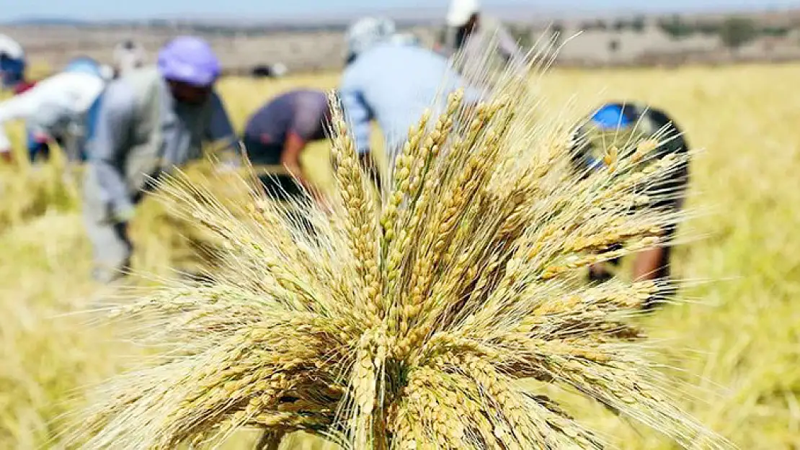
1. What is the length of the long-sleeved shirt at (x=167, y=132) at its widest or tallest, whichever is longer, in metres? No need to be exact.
roughly 0.7 meters
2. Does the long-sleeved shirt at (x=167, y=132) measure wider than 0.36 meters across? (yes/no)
yes
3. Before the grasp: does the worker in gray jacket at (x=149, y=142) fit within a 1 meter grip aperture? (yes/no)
yes
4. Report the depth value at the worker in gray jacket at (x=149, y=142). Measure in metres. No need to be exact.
roughly 4.6 meters
